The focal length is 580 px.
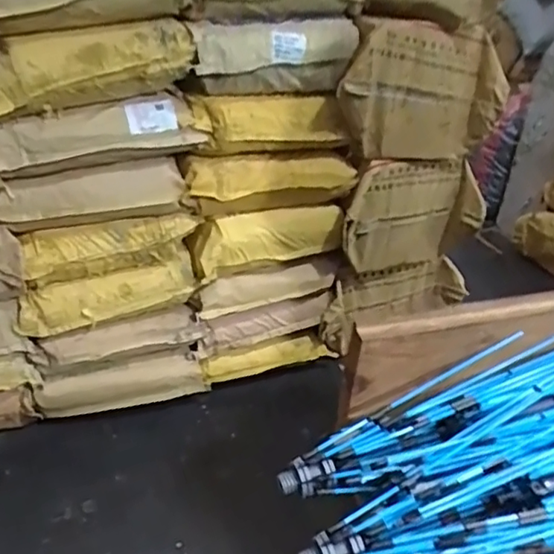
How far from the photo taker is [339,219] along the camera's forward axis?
143.1 centimetres

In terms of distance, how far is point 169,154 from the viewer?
1271 millimetres

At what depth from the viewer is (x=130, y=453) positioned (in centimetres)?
139.5

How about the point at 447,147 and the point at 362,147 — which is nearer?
the point at 362,147

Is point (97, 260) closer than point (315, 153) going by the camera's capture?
Yes

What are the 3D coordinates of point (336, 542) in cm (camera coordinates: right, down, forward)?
(3.6, 15.8, 34.6)

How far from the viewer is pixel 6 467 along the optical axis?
1328mm

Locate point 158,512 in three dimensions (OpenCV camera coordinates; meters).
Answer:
(-0.269, 0.537, 1.321)

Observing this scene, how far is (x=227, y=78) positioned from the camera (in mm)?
1209

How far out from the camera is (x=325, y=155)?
4.594ft

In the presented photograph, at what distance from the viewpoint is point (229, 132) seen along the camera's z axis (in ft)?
4.330

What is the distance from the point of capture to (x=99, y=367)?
141.3 cm

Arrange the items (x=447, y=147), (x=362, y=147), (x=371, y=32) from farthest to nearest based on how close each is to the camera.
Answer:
(x=447, y=147) → (x=362, y=147) → (x=371, y=32)

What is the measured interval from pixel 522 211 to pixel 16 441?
1.941 metres

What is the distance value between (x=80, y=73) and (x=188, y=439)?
0.874 meters

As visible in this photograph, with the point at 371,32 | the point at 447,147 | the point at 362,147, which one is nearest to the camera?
the point at 371,32

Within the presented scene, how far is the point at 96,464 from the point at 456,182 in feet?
3.801

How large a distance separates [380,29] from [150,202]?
2.065 ft

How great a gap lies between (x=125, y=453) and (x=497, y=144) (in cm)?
183.5

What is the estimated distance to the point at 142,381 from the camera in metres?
1.446

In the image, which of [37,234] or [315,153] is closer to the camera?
[37,234]

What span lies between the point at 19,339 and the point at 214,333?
451 mm

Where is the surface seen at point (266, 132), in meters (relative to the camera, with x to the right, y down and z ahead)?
(-0.025, -0.340, 1.360)
